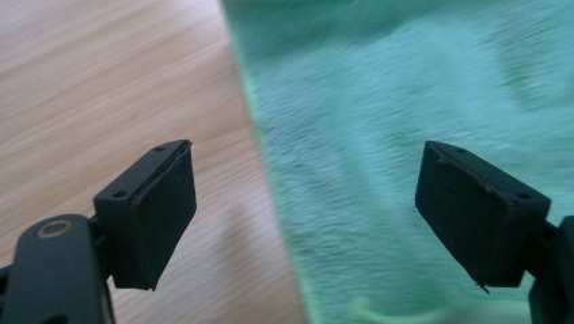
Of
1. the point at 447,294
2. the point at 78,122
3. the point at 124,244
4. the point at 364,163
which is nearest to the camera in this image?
the point at 124,244

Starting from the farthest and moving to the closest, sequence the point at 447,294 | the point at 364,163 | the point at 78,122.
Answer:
the point at 78,122 → the point at 364,163 → the point at 447,294

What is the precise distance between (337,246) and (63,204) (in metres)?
0.128

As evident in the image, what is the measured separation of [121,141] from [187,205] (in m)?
0.080

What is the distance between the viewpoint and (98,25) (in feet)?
0.605

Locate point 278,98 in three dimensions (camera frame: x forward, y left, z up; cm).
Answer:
(15.2, 0.4, 3.3)

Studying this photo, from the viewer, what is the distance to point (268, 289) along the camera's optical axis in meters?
0.117

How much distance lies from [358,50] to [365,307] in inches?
4.98

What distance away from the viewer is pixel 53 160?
0.484 ft

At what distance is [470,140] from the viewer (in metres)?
0.136

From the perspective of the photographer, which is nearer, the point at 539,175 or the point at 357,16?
the point at 539,175

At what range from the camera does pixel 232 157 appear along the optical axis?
14.1 centimetres

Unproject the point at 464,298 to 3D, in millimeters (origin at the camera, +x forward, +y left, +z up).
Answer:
(109, -66, -51)

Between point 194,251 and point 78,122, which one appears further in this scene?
point 78,122

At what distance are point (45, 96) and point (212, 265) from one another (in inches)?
5.44

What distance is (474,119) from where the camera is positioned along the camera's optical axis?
140 mm

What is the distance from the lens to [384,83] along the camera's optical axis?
15.2cm

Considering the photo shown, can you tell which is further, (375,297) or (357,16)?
(357,16)

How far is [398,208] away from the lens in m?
0.126

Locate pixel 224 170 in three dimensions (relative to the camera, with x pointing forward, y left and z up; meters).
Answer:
(0.139, 0.029, -0.004)

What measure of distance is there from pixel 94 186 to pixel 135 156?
0.023m

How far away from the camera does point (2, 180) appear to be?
14.5 centimetres

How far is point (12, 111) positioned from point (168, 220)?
0.150 metres
